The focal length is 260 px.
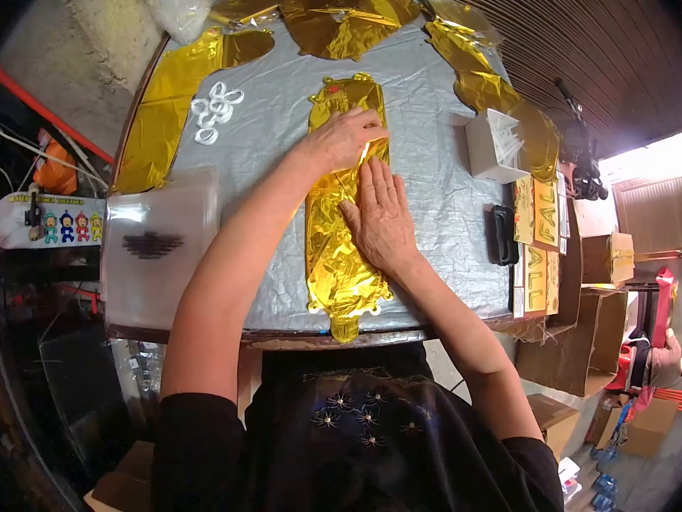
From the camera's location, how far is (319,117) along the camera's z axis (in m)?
0.392

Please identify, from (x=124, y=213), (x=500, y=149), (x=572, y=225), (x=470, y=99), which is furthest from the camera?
(x=572, y=225)

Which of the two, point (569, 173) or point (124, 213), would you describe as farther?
point (569, 173)

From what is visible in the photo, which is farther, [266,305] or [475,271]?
[475,271]

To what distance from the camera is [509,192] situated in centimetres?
43.5

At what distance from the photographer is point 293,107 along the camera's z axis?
0.393m

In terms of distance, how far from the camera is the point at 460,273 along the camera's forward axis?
0.413 metres

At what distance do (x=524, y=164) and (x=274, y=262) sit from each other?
48.1 centimetres

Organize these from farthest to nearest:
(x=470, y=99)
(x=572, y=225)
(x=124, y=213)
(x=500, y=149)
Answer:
(x=572, y=225) > (x=470, y=99) > (x=500, y=149) > (x=124, y=213)

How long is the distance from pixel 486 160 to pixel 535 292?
0.935 ft

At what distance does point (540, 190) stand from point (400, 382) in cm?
45.9

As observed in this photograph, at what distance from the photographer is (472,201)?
42.7 centimetres

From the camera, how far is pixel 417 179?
41.2 centimetres

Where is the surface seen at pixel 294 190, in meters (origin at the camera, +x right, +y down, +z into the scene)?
(-0.059, -0.081, 0.318)

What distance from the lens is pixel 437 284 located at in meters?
0.337

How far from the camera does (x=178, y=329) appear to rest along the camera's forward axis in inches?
8.31

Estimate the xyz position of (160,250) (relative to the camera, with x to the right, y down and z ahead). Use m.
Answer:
(-0.268, -0.009, 0.325)

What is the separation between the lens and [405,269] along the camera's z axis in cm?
34.4

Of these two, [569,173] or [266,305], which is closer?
[266,305]

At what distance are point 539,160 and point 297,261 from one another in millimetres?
531

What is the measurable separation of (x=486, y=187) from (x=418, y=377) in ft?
1.183

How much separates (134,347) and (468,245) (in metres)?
1.223

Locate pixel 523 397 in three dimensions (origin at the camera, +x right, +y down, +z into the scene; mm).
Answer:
(241, 189, 249)
